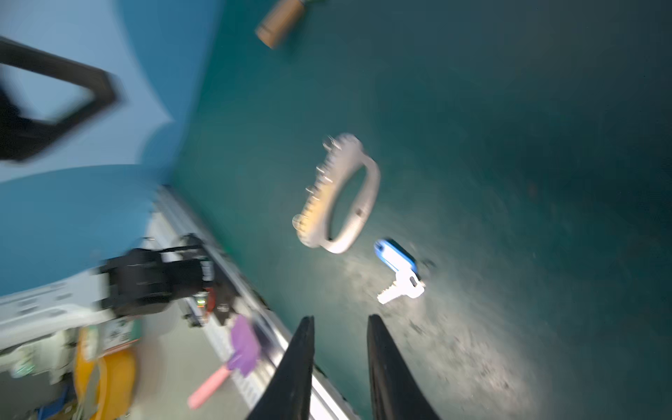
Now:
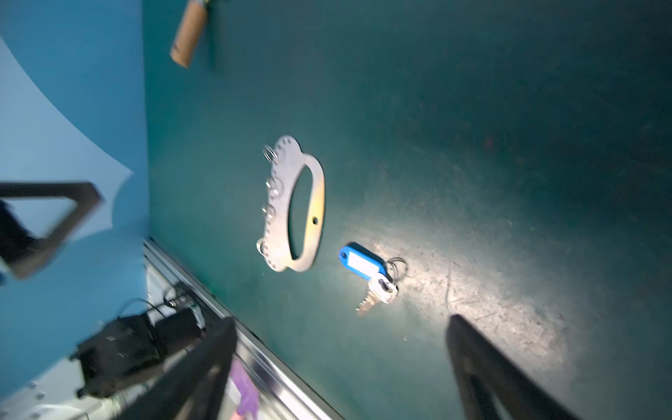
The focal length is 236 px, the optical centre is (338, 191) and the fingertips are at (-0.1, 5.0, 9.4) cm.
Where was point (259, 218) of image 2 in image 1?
[300, 197]
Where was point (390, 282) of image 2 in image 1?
[419, 279]
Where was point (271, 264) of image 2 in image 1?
[304, 240]
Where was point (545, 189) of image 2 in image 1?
[567, 237]
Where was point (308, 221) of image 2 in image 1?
[351, 211]
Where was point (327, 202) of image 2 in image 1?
[377, 200]
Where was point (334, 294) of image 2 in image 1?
[360, 278]
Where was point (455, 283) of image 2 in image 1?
[474, 293]
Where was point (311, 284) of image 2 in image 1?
[339, 265]
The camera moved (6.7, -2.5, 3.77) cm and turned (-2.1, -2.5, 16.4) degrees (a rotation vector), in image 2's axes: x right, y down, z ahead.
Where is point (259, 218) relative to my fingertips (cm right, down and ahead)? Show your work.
In image 1: (300, 197)
Lens distortion: small
Without the rotation = (300, 197) rotated by (2.1, 2.5, -16.4) degrees = (312, 197)
Parallax in x = 312 - 259 = 53 px
Pixels from centre = 312 - 338 = -26 px
Depth = (focal length × move right - pixels from centre × move ahead) / parallax = (236 × 6.7 - (-26) × 3.77) / 53 = (1581.2 - (-98.02)) / 53 = 1679.22 / 53 = 31.7 cm
Right of the camera ≈ -10.7 cm
Down from the camera ≈ 3.4 cm
From the fingertips = (right, down, depth) - fingertips = (-10.7, 3.4, 31.7) - (-0.1, 5.0, 9.4) = (-10.6, -1.6, 22.3) cm
Would closing now pinch that exact spot? no
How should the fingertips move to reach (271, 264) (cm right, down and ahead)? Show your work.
In image 1: (304, 240)
Lens distortion: small
Without the rotation = (304, 240) rotated by (2.1, 2.5, -16.4) degrees = (328, 237)
Parallax in x = 328 - 271 = 57 px
Pixels from centre = 328 - 338 = -10 px
Depth = (focal length × move right - pixels from centre × move ahead) / parallax = (236 × 6.7 - (-10) × 3.77) / 57 = (1581.2 - (-37.7)) / 57 = 1618.9 / 57 = 28.4 cm
Right of the camera ≈ -8.0 cm
Down from the camera ≈ 8.2 cm
From the fingertips = (right, down, depth) - fingertips = (-8.0, 8.2, 28.4) - (-0.1, 5.0, 9.4) = (-7.9, 3.2, 19.0) cm
Would closing now pinch that exact spot? no
